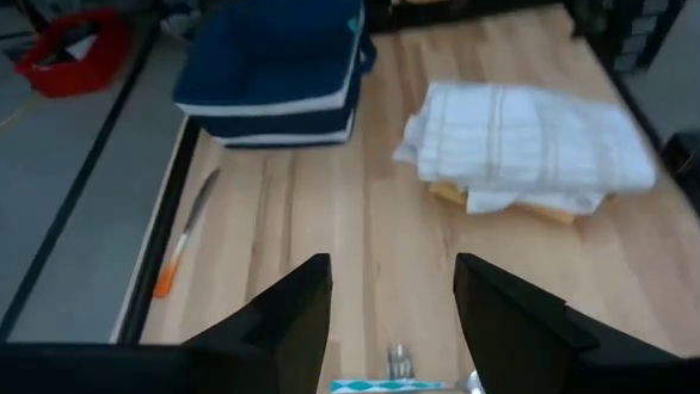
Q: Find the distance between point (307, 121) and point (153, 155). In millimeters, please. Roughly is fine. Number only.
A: 1443
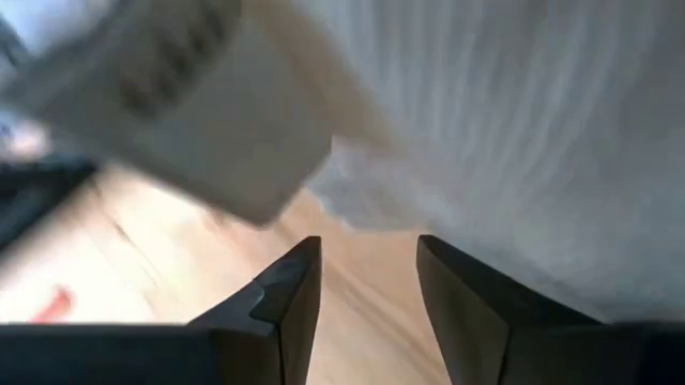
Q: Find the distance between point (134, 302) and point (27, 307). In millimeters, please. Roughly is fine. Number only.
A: 110
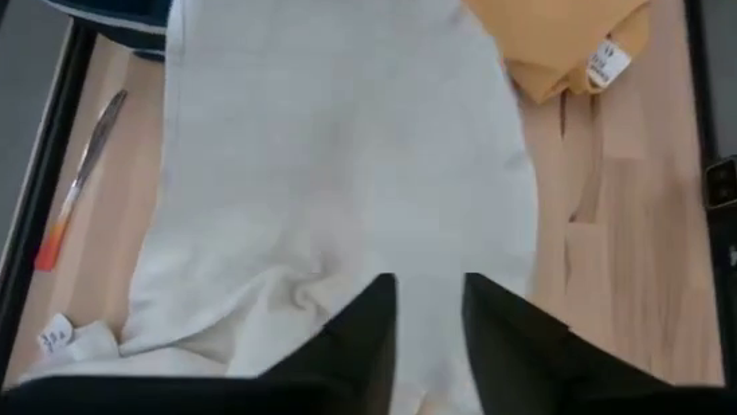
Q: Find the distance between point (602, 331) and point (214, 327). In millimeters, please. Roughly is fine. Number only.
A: 391
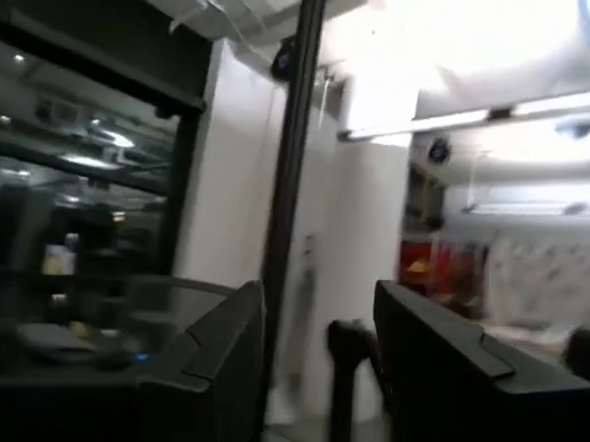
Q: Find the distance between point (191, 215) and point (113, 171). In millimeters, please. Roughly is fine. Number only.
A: 686
